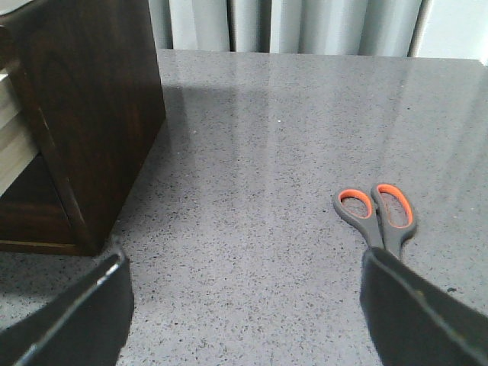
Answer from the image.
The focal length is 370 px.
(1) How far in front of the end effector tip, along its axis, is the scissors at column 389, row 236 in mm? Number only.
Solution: 204
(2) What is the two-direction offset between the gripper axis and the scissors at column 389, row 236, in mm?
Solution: right: 134; down: 104
